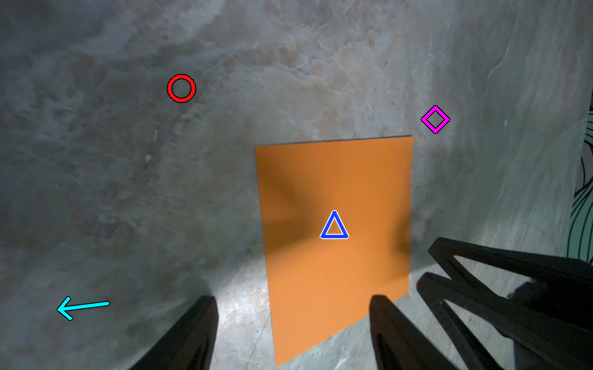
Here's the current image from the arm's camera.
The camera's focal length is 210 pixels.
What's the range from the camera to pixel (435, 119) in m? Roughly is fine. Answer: 0.17 metres
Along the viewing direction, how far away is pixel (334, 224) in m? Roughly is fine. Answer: 0.13 metres
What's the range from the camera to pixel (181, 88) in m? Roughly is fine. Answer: 0.09 metres
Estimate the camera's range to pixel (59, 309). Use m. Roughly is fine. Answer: 0.08 metres
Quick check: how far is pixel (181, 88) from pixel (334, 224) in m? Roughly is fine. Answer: 0.10 metres
